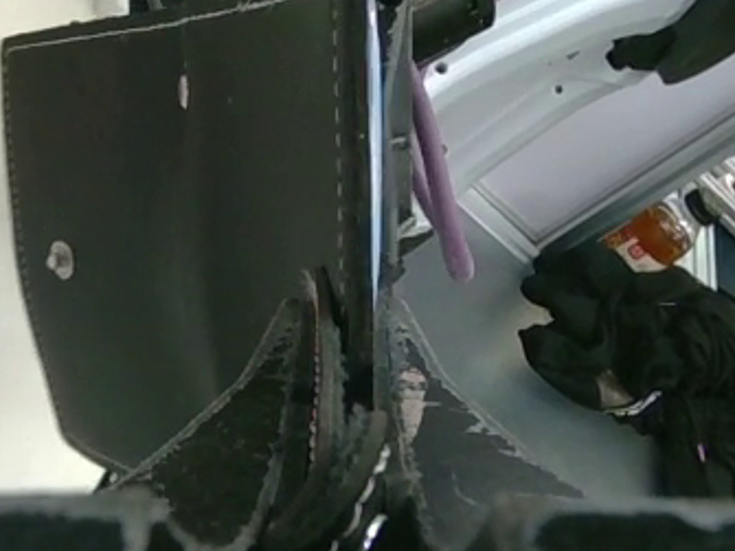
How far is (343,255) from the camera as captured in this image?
5.27 inches

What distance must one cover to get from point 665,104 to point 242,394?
0.861 m

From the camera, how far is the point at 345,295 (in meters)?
0.132

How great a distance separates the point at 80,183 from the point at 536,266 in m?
0.830

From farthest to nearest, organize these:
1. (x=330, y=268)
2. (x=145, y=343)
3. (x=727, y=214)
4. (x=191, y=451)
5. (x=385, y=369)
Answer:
(x=727, y=214), (x=145, y=343), (x=330, y=268), (x=385, y=369), (x=191, y=451)

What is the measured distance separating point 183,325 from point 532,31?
28.1 centimetres

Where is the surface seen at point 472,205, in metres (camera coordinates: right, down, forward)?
(0.109, -0.074, 0.987)

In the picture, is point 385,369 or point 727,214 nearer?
point 385,369

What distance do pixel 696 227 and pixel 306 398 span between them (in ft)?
3.162

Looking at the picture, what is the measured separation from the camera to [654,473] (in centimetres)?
96.9

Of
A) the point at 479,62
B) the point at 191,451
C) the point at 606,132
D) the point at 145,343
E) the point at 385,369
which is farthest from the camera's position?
the point at 606,132

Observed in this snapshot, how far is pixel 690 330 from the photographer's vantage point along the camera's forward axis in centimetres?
96.8

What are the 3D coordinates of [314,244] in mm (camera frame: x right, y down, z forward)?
(-8, -5, 142)

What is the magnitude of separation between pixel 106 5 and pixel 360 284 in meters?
0.699

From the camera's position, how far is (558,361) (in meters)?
0.905

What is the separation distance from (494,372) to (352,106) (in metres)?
0.768

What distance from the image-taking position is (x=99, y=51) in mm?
185

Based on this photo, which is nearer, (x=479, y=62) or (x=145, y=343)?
(x=145, y=343)

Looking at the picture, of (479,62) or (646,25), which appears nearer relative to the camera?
(479,62)

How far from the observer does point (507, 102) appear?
544 mm

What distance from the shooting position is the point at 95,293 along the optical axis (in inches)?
7.94

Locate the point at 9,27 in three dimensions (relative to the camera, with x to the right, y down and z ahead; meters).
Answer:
(-0.267, -0.185, 0.688)

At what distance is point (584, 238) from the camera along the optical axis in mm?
990
